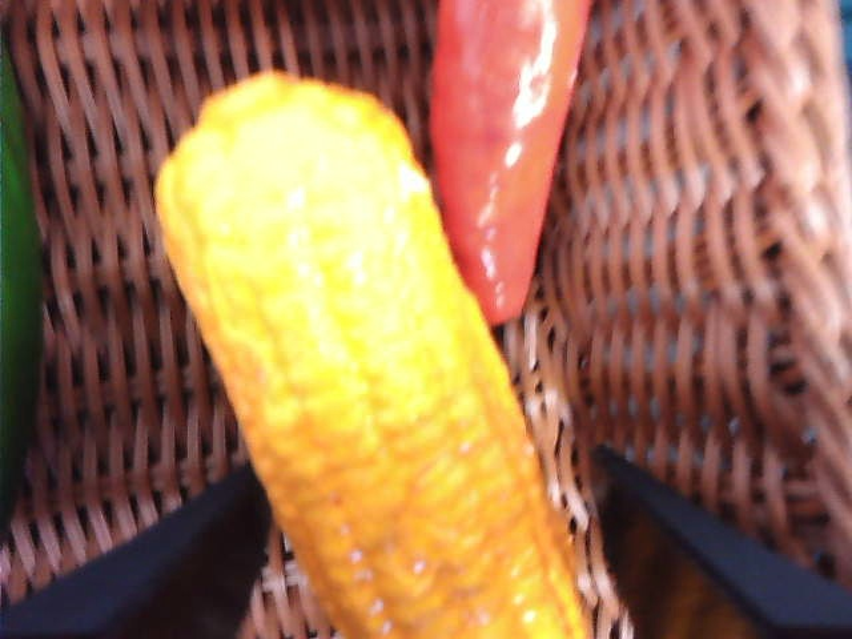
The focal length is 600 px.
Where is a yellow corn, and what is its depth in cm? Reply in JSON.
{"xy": [344, 329], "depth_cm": 8.7}
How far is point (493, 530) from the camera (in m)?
0.10
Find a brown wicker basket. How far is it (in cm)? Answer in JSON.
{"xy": [682, 338], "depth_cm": 11.3}
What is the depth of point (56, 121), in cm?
12.7
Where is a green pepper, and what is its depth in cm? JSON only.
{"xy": [19, 226], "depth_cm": 10.9}
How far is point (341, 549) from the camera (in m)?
0.09
